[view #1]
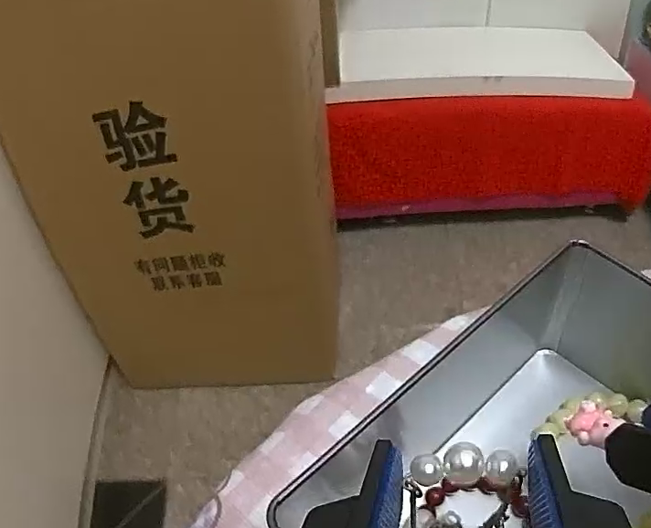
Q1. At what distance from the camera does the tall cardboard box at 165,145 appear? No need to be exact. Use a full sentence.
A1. The distance between the lens and the tall cardboard box at 165,145 is 74 centimeters.

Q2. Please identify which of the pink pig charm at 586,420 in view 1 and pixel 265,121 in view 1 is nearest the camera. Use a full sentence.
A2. Between the pink pig charm at 586,420 in view 1 and pixel 265,121 in view 1, the one more in the foreground is the pink pig charm at 586,420 in view 1.

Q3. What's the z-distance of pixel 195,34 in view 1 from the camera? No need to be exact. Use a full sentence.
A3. From the lens, pixel 195,34 in view 1 is about 62 centimeters away.

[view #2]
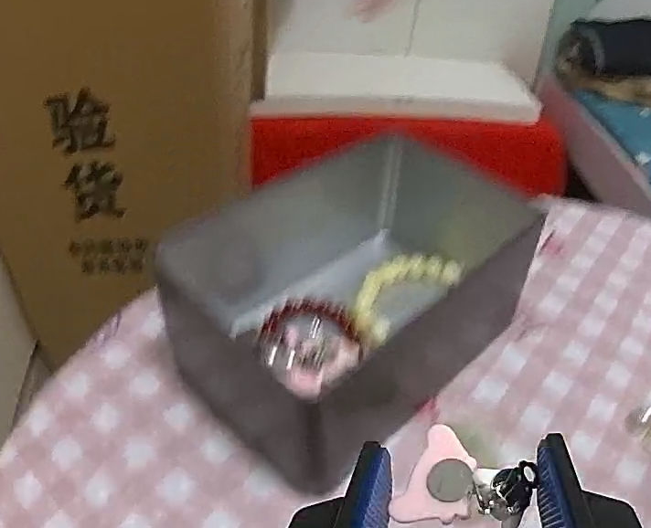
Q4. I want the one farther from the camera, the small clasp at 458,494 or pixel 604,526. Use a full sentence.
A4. As for the small clasp at 458,494 and pixel 604,526, the farther away is the small clasp at 458,494.

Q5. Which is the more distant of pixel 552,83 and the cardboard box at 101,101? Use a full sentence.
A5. In terms of distance to the camera, between pixel 552,83 and the cardboard box at 101,101 the larger belongs to pixel 552,83.

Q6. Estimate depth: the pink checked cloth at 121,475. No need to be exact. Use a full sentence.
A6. The camera sees the pink checked cloth at 121,475 at a depth of 21 centimeters.

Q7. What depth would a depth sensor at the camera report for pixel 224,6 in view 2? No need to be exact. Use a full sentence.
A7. The estimated depth of pixel 224,6 in view 2 from the camera is 70 centimeters.

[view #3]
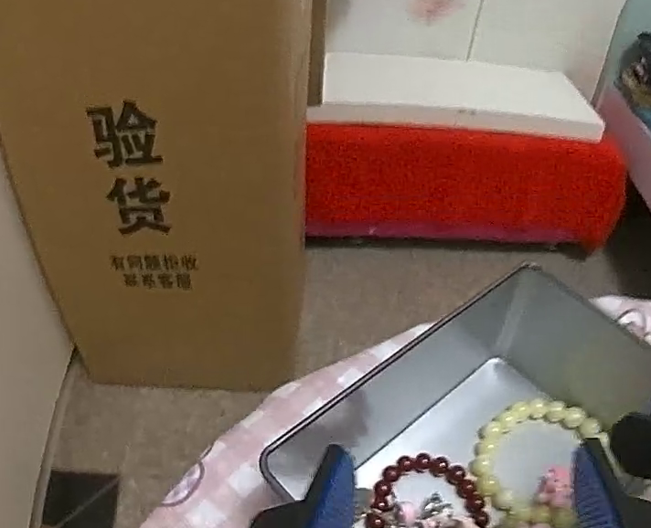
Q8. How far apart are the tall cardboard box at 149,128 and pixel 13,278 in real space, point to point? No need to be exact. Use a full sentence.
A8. Pixel 13,278 lies at a distance from the tall cardboard box at 149,128 of about 36 centimeters.

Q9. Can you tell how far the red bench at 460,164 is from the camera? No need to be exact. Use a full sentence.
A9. The image puts the red bench at 460,164 at a depth of 119 centimeters.

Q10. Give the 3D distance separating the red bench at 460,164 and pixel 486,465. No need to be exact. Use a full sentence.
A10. A straight line from the red bench at 460,164 to pixel 486,465 would be 104 centimeters long.

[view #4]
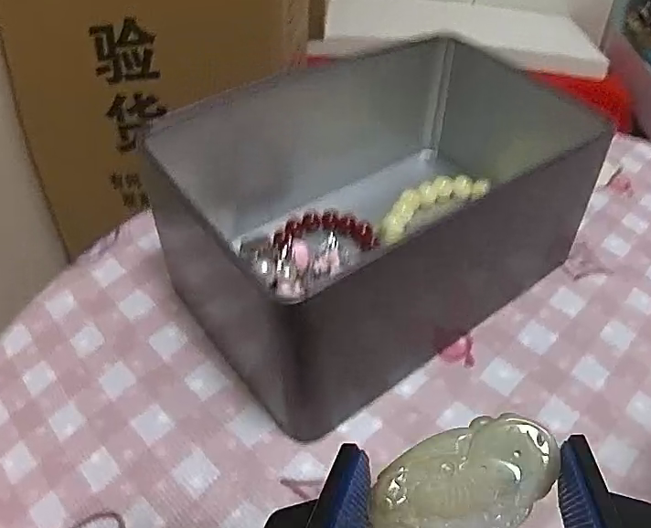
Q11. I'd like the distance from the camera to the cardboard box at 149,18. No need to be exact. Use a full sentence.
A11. From the lens, the cardboard box at 149,18 is about 72 centimeters away.

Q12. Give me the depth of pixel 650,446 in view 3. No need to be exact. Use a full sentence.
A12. Pixel 650,446 in view 3 appears at a camera distance of 13 centimeters.

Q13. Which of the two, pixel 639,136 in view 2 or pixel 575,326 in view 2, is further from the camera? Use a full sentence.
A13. In terms of distance to the camera, between pixel 639,136 in view 2 and pixel 575,326 in view 2 the larger belongs to pixel 639,136 in view 2.

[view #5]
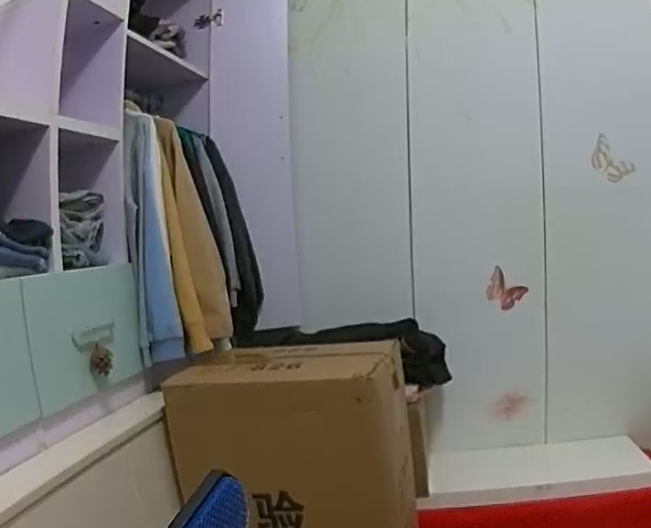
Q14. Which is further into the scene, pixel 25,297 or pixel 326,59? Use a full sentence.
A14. Given pixel 25,297 and pixel 326,59, the farther one from the lens is pixel 326,59.

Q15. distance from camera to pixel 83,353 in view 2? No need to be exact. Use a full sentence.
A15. The distance from the camera to pixel 83,353 in view 2 is 26 centimeters.

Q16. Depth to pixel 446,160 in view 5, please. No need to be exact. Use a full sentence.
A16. From the lens, pixel 446,160 in view 5 is about 166 centimeters away.

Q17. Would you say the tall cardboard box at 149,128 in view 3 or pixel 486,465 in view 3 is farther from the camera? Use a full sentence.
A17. Of the tall cardboard box at 149,128 in view 3 and pixel 486,465 in view 3, the camera is farther from the tall cardboard box at 149,128 in view 3.

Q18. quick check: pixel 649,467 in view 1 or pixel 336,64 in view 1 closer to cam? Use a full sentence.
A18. Between pixel 649,467 in view 1 and pixel 336,64 in view 1, the lens is nearest to pixel 649,467 in view 1.

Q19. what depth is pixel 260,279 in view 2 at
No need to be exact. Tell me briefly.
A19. The camera depth at pixel 260,279 in view 2 is 27 centimeters.

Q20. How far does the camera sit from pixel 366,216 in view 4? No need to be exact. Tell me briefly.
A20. Pixel 366,216 in view 4 is at a depth of 25 centimeters.

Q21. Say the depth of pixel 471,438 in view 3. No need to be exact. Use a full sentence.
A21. Pixel 471,438 in view 3 appears at a camera distance of 24 centimeters.

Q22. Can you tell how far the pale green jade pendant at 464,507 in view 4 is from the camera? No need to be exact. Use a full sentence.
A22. The camera is separated from the pale green jade pendant at 464,507 in view 4 by 10 centimeters.

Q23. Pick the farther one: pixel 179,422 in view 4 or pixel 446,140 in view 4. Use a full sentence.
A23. For pixel 179,422 in view 4 versus pixel 446,140 in view 4, the deeper object is pixel 446,140 in view 4.

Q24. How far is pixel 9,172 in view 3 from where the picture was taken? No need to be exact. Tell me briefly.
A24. Pixel 9,172 in view 3 sits 80 centimeters from the camera.

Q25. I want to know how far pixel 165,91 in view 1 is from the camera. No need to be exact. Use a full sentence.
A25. Pixel 165,91 in view 1 has a depth from the camera of 68 centimeters.

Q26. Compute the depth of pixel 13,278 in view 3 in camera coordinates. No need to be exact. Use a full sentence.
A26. From the lens, pixel 13,278 in view 3 is about 84 centimeters away.

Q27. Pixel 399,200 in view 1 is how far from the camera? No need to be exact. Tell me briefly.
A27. The camera depth at pixel 399,200 in view 1 is 126 centimeters.

